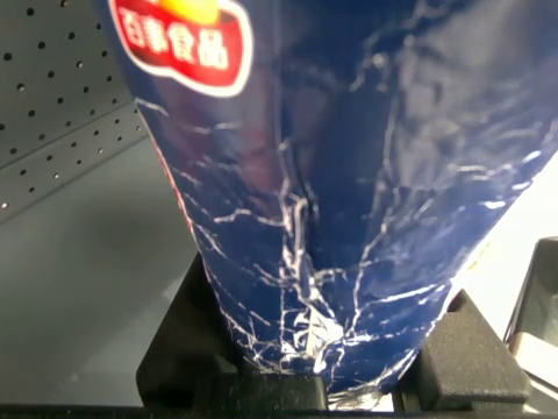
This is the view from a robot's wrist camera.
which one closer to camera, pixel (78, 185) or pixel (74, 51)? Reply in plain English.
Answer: That's pixel (74, 51).
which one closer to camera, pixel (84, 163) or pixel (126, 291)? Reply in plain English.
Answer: That's pixel (126, 291).
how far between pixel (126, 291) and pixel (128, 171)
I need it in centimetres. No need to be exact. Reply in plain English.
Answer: Close to 14 cm.
